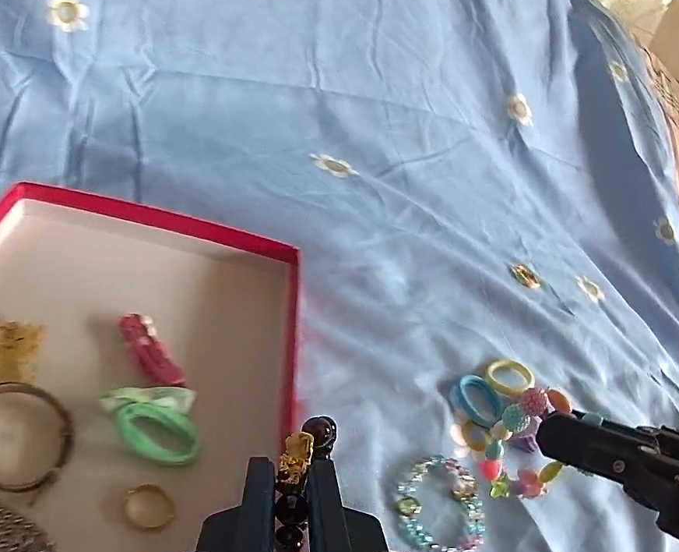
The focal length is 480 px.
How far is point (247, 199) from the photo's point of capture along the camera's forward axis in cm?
38.6

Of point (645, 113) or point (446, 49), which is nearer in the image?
point (446, 49)

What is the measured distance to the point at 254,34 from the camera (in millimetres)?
493

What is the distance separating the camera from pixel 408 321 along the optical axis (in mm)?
353

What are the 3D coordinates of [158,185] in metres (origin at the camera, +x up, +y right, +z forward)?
(0.077, -0.145, 0.370)

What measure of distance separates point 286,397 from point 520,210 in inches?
18.33

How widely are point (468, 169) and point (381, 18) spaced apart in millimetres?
223

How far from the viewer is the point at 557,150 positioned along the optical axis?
2.218 ft

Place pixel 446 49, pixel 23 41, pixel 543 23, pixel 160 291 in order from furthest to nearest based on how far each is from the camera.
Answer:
1. pixel 543 23
2. pixel 446 49
3. pixel 23 41
4. pixel 160 291

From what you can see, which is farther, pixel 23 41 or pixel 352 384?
pixel 23 41

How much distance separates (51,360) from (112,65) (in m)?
0.33

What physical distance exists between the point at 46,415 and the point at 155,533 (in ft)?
0.27

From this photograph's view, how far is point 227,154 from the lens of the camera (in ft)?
1.43

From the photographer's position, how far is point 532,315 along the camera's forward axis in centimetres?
40.3

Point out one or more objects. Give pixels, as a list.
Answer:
- clear pastel beaded bracelet (441, 518)
- shallow red-rimmed cardboard tray (286, 322)

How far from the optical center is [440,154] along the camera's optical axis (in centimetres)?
57.7

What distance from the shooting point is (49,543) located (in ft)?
0.51

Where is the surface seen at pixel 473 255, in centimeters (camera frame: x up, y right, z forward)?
(2.2, 13.0, 45.3)
